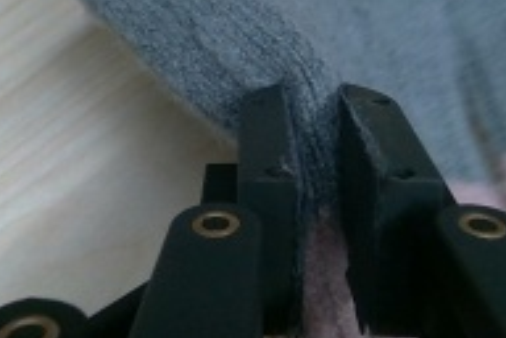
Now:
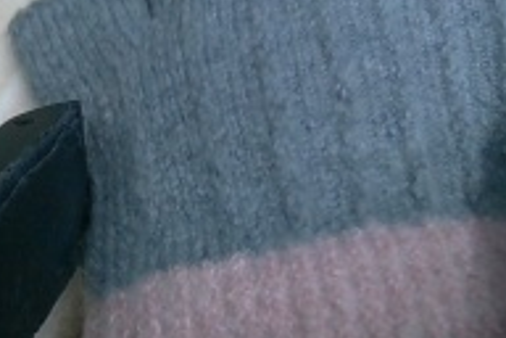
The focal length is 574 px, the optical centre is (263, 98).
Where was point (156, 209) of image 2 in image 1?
[503, 115]
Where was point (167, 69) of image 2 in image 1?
out of view
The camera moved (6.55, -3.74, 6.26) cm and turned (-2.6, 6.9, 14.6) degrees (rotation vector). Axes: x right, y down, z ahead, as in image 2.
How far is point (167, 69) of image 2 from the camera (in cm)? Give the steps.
In image 1: out of view, so can't triangulate
Depth by eye ≈ 9.8 cm
